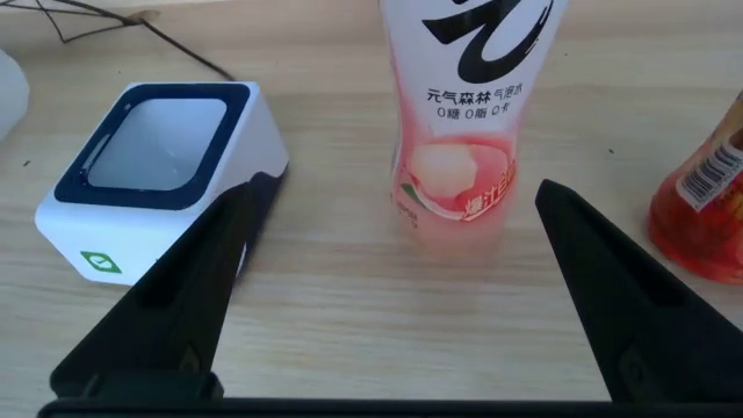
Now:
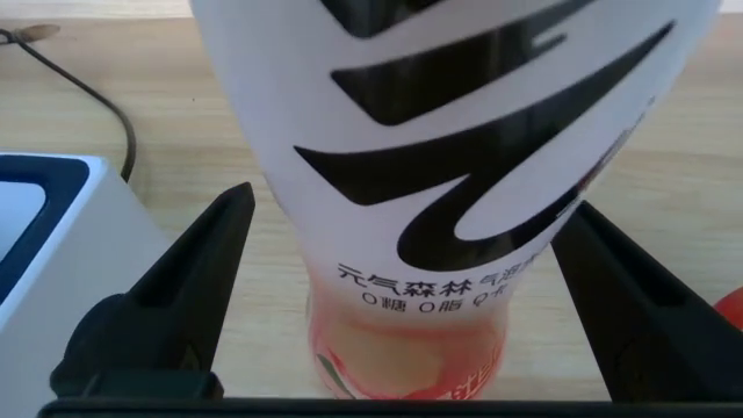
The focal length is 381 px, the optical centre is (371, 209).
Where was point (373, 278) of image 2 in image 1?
[445, 93]
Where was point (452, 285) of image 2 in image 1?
[481, 94]
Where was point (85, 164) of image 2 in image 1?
[246, 86]
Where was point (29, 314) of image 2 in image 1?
[234, 166]
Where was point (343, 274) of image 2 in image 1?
[429, 97]
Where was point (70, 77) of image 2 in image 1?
[180, 49]
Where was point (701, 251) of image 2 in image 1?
[675, 154]
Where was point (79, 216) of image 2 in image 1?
[250, 116]
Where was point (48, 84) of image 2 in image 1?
[164, 55]
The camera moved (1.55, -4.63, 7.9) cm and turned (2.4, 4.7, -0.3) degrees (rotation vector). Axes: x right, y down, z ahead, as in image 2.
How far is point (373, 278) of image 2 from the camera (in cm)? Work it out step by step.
Match in image 1: (445, 93)
Lens distortion: small
Corrected for the turn = (445, 93) rotated by (-2.4, -4.7, 0.3) degrees = (413, 112)
Disparity in y = 112 - 278 = -166 px
Pixels from centre = 112 - 209 = -97 px
Depth = (focal length * move down - pixels from centre * move ahead) / disparity = (381 * (-4.63) - (-97) * 7.9) / (-166) = (-1764.03 - (-766.3)) / (-166) = -997.73 / (-166) = 6.0 cm
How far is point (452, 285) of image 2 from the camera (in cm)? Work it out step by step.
Match in image 1: (481, 94)
Lens distortion: small
Corrected for the turn = (481, 94) rotated by (-2.4, -4.7, 0.3) degrees = (447, 114)
Disparity in y = 114 - 285 = -171 px
Pixels from centre = 114 - 209 = -95 px
Depth = (focal length * move down - pixels from centre * move ahead) / disparity = (381 * (-4.63) - (-95) * 7.9) / (-171) = (-1764.03 - (-750.5)) / (-171) = -1013.53 / (-171) = 5.9 cm
